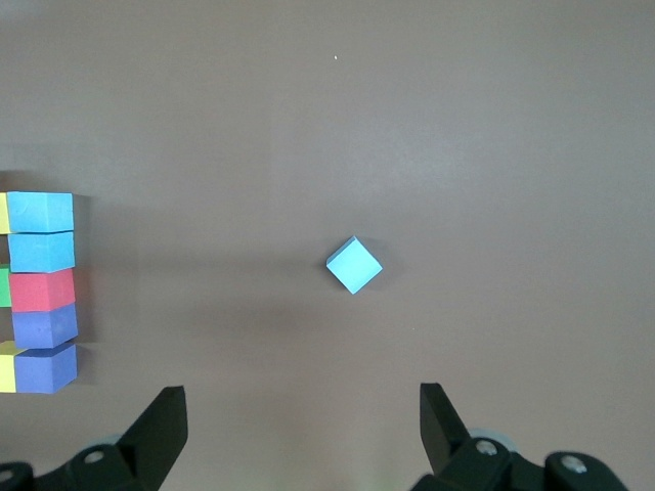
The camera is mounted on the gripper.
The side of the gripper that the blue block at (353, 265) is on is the right.
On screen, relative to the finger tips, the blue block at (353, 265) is higher.
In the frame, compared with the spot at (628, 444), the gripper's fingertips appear higher.
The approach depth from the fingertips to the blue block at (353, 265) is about 428 mm.
